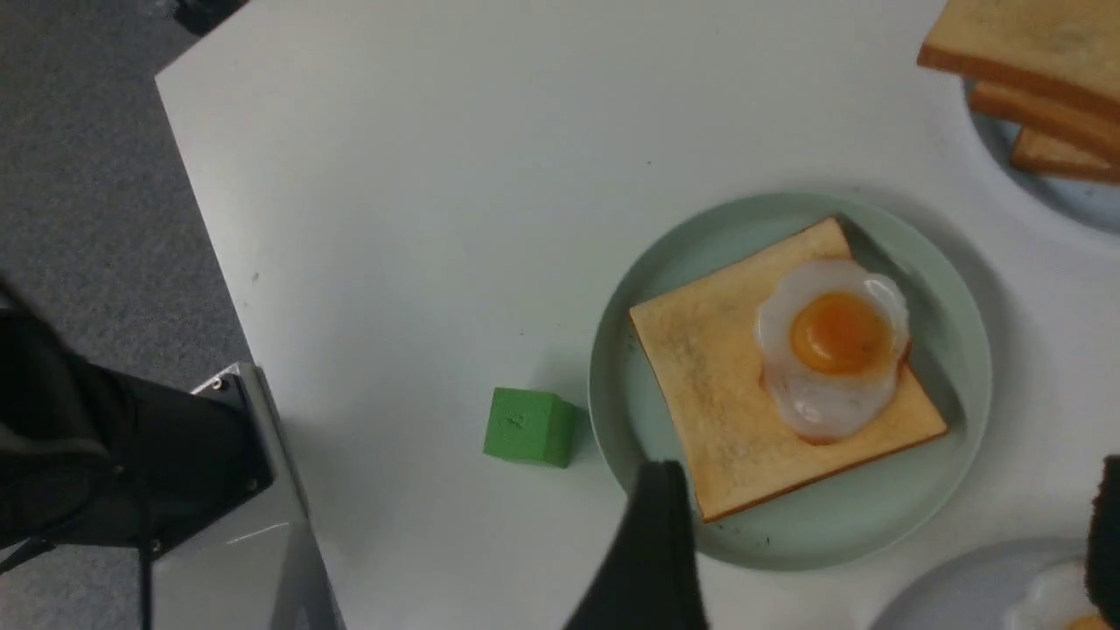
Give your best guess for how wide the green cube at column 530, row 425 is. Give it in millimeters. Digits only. 45
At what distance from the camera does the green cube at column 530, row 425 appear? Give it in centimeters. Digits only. 40.0
